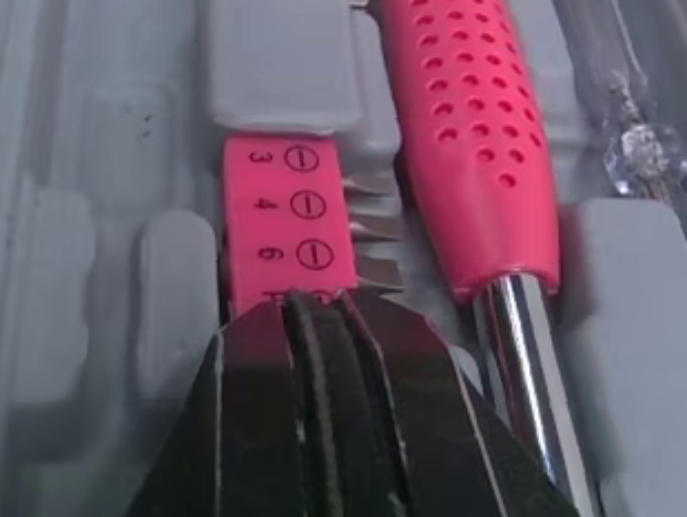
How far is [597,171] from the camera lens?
138 mm

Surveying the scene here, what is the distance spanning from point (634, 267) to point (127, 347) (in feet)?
0.214

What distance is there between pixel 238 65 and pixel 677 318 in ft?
0.216

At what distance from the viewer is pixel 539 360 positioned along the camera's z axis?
0.109m

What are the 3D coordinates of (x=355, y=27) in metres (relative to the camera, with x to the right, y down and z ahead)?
(0.002, -0.035, 0.134)

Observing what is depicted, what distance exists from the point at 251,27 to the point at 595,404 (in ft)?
0.226

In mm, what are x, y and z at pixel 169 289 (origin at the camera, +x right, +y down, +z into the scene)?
(-21, 4, 104)

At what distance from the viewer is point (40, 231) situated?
4.19 inches

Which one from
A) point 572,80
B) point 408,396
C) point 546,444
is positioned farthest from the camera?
point 572,80

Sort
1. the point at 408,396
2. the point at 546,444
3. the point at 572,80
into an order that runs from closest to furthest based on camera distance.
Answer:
the point at 408,396
the point at 546,444
the point at 572,80

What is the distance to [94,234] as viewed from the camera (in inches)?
4.25

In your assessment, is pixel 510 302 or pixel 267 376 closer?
pixel 267 376

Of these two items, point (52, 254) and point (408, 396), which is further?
point (52, 254)

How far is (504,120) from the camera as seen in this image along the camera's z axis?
125 millimetres

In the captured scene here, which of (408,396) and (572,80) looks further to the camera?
(572,80)

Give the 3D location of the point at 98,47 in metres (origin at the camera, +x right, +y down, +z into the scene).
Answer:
(-0.038, -0.033, 0.132)

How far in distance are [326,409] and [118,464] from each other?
3.5 centimetres

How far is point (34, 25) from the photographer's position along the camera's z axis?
11.8 centimetres

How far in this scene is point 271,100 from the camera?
118 millimetres

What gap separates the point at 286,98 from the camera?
0.119m

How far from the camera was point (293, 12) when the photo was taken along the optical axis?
12.9 cm
